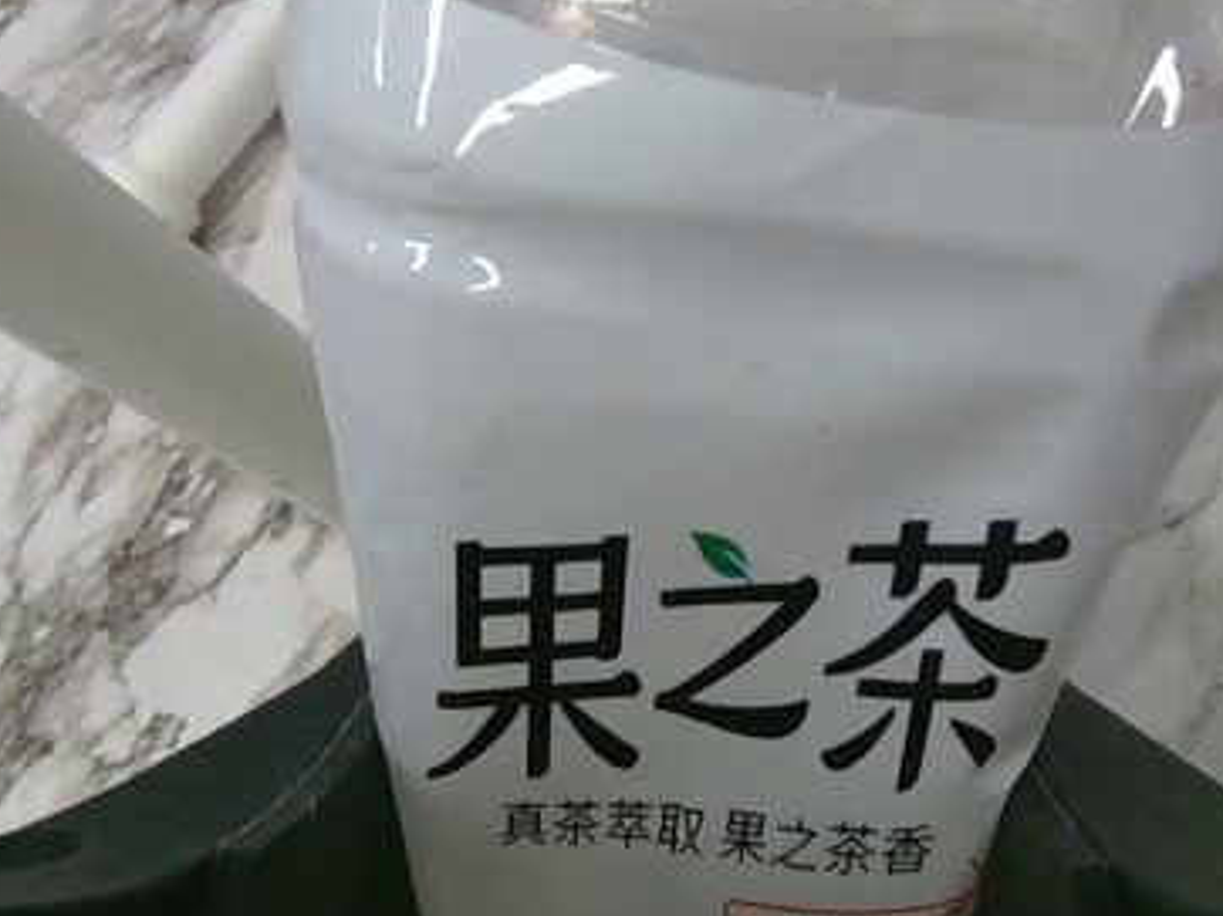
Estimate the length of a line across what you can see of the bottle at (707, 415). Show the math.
Real size ≈ 5.5 cm
Opposite edges: (332, 415), (1201, 415)
Size in pixels = 1201 - 332 = 869 px
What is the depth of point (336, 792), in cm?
8.7
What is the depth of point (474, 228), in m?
0.075
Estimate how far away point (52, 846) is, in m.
0.074
